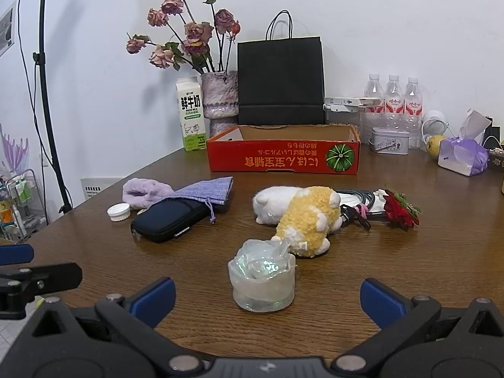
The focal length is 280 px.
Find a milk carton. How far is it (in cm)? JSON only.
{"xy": [188, 88], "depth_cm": 77.9}
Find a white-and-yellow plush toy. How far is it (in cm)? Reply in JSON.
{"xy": [311, 215], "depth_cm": 30.1}
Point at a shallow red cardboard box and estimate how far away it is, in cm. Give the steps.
Position in the image: (243, 148)
Opposite edges: (207, 149), (359, 149)
Apparent size = 359 − 207 = 152 px
Physical size ≈ 32.1 cm
Depth = focal length × physical size / apparent size = 280 × 32.1 / 152 = 59.1 cm
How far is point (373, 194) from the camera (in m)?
0.416
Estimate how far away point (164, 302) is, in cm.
11.6
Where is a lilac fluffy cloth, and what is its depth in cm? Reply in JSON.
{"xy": [139, 193], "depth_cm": 45.3}
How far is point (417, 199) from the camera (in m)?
0.449
